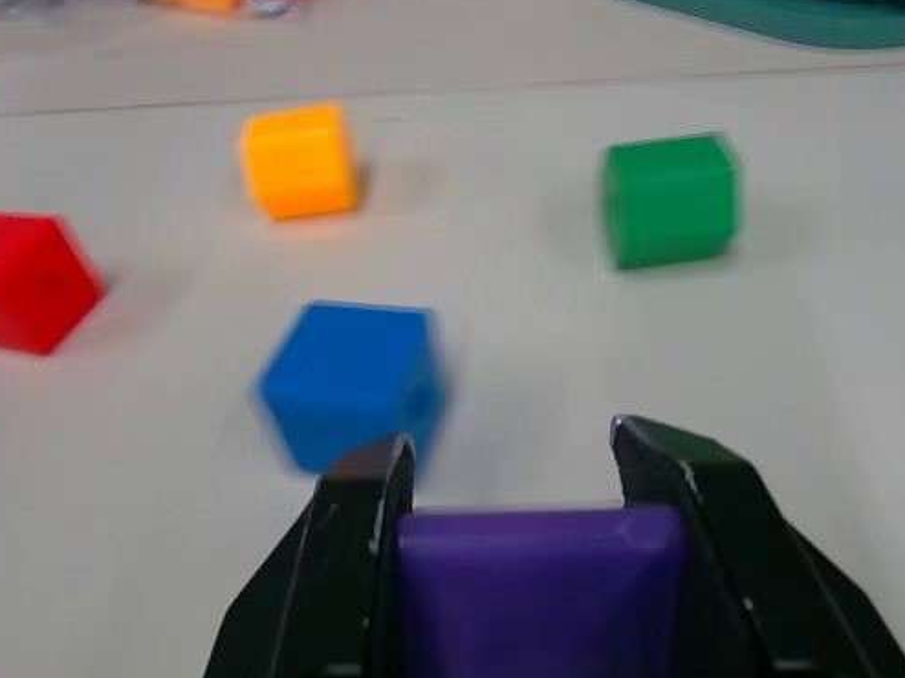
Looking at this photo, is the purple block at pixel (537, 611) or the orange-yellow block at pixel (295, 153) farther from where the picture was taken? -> Looking at the purple block at pixel (537, 611) and the orange-yellow block at pixel (295, 153), the one further back is the orange-yellow block.
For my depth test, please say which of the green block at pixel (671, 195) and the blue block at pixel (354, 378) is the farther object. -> Comparing the green block at pixel (671, 195) with the blue block at pixel (354, 378), the object at greater depth is the green block.
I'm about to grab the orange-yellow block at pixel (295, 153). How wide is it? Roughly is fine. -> The width of the orange-yellow block at pixel (295, 153) is 4 cm.
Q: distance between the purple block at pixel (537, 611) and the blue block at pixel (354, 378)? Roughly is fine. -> The 3D distance between the purple block at pixel (537, 611) and the blue block at pixel (354, 378) comes to 8 cm.
